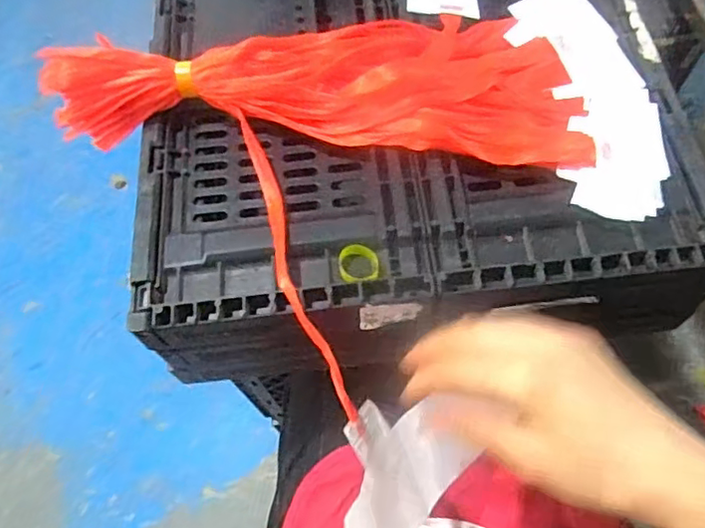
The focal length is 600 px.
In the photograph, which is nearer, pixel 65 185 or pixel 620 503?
pixel 620 503

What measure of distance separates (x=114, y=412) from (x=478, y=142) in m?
0.930

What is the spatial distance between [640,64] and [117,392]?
1.009 meters

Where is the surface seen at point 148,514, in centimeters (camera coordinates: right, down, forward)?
(-34.2, 42.1, 100.6)

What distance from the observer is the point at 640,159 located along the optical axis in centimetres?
40.4

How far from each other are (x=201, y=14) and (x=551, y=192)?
338 millimetres

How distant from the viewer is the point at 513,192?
42.2 centimetres

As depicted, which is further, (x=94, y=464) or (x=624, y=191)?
(x=94, y=464)

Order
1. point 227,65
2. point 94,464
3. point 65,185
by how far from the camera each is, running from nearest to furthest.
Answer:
point 227,65, point 94,464, point 65,185

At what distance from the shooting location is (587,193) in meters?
0.398

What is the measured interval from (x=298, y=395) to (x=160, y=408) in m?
0.637

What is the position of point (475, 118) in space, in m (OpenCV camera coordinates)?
(0.086, -0.102, 0.415)

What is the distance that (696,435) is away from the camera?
0.291 m

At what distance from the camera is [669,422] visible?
29.0 centimetres

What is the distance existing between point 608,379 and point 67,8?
1560mm

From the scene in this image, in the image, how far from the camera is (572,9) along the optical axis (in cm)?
47.2

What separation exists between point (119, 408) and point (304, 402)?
689 millimetres

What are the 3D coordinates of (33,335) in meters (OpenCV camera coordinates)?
(-0.623, 0.139, 1.171)

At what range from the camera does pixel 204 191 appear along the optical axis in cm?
44.5

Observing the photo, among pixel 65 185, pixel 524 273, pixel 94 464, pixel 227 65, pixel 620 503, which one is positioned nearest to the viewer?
pixel 620 503

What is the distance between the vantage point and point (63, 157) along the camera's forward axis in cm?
128.4

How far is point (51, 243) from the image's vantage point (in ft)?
4.081
